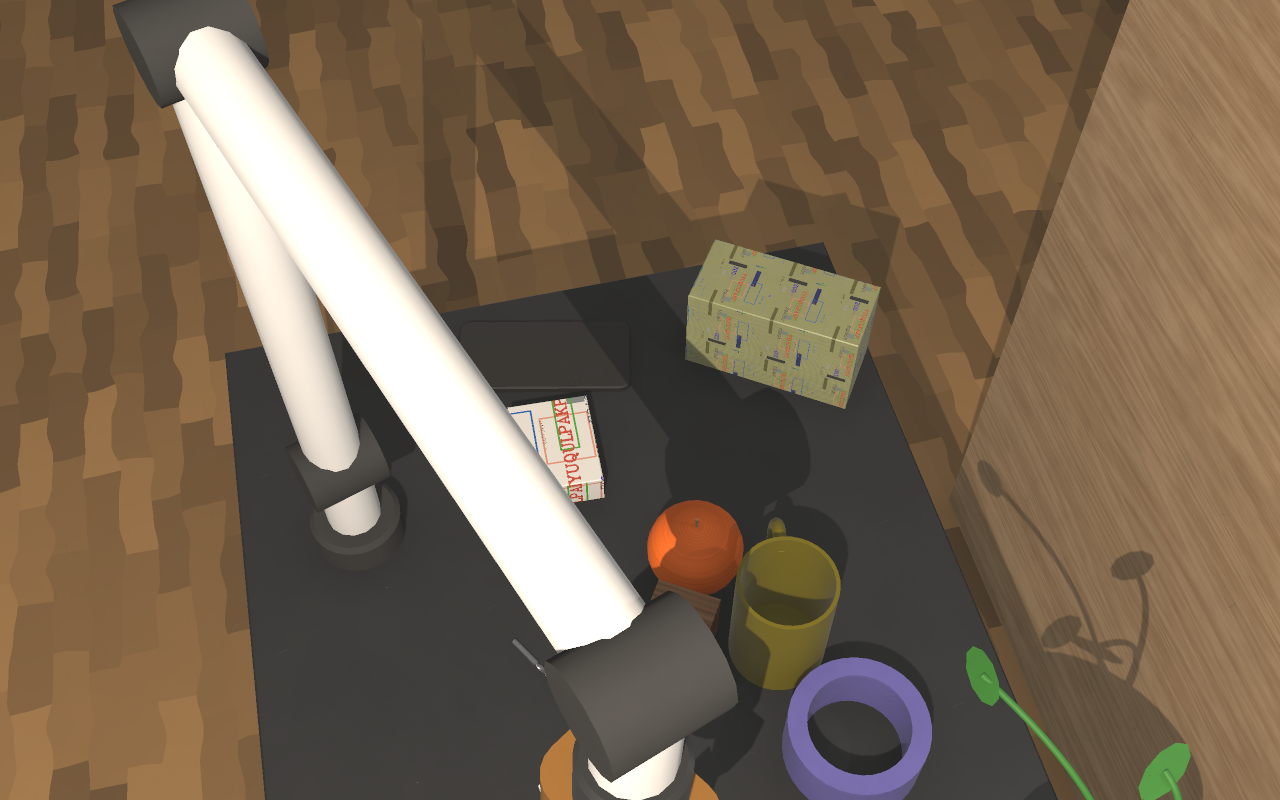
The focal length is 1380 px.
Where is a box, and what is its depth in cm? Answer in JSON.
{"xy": [565, 443], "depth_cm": 116.2}
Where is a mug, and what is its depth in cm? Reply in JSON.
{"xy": [782, 597], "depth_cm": 109.8}
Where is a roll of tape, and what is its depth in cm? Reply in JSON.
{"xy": [875, 694], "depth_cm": 104.2}
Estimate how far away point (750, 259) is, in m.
1.20
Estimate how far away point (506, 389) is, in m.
1.22
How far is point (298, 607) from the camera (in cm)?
110.8
